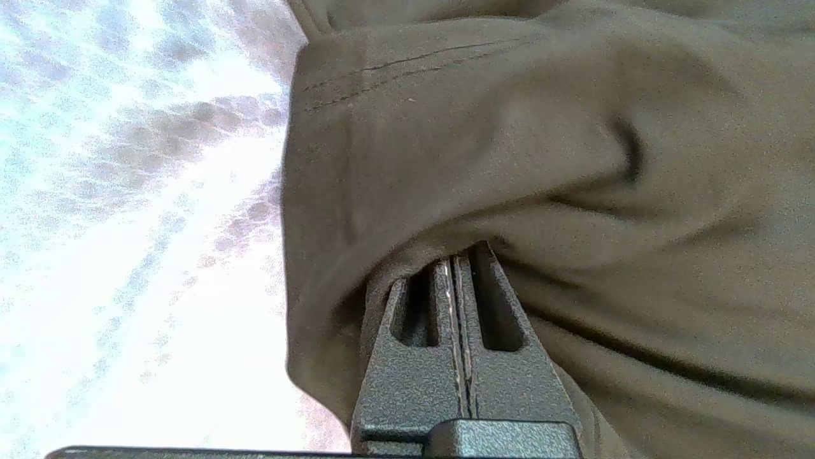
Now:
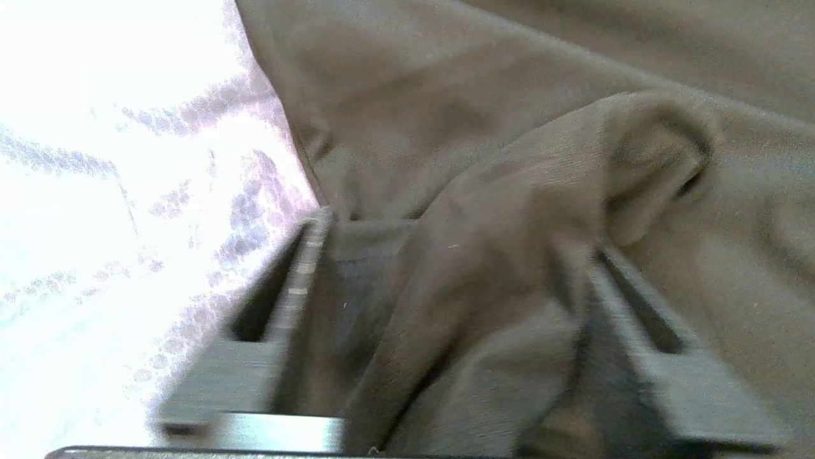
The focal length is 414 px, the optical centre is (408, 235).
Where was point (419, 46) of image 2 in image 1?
out of view
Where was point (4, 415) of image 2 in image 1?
out of view
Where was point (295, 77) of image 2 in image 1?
out of view
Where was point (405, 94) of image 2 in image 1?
out of view
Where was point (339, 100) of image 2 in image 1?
out of view
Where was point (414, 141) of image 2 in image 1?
out of view
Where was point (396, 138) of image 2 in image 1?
out of view
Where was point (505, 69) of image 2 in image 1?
out of view
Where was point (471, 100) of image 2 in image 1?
out of view
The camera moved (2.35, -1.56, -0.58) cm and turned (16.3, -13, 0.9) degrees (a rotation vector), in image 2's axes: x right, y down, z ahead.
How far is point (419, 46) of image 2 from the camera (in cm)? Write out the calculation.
Match in image 1: out of view, so can't triangulate
Depth by eye ≈ 12.8 cm
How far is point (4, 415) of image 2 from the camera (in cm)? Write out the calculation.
Match in image 1: out of view, so can't triangulate
Depth by eye ≈ 16.1 cm
